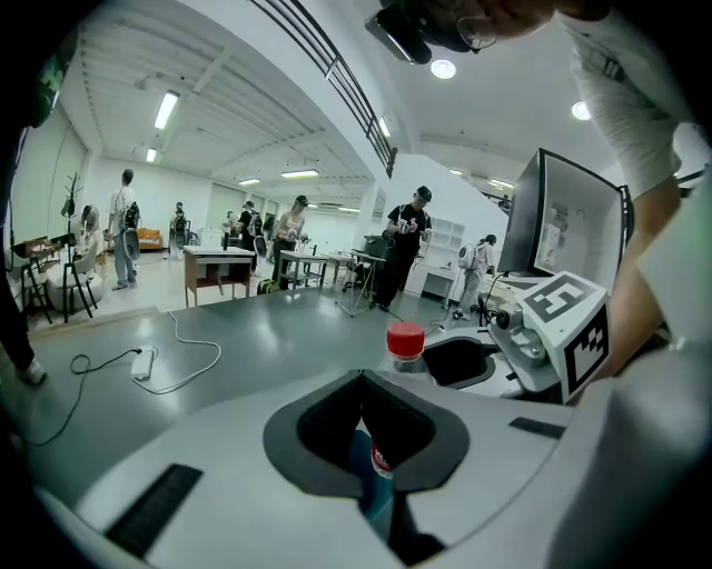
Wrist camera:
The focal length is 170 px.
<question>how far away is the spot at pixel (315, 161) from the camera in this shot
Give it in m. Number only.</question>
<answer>3.43</answer>
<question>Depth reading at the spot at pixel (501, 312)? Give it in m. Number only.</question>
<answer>0.15</answer>
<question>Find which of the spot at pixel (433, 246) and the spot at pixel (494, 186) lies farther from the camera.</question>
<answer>spot at pixel (494, 186)</answer>
